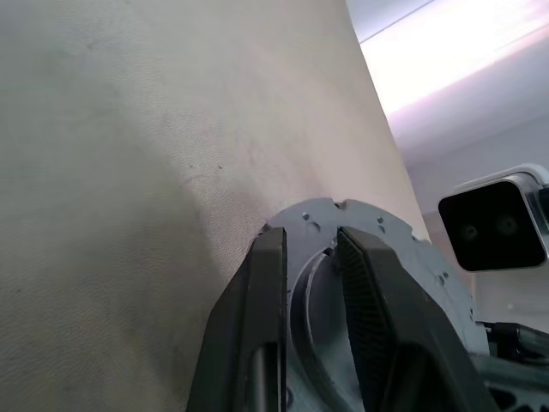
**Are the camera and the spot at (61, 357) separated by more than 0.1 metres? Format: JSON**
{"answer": false}

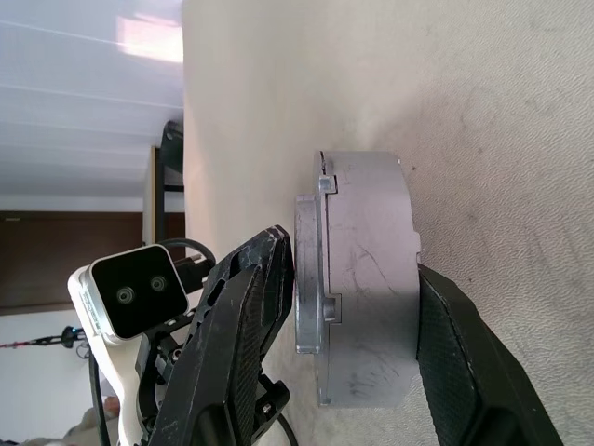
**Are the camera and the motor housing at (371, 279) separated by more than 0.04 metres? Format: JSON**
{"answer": true}

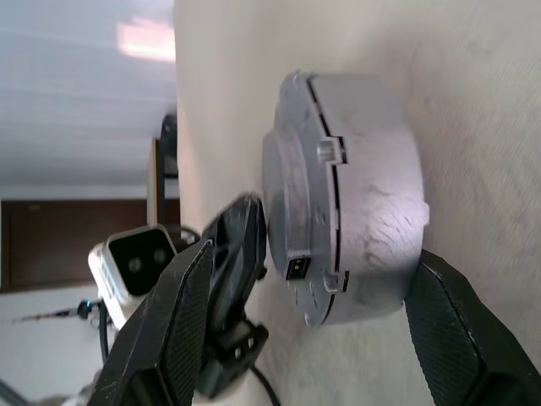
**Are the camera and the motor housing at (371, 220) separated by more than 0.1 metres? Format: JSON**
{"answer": false}

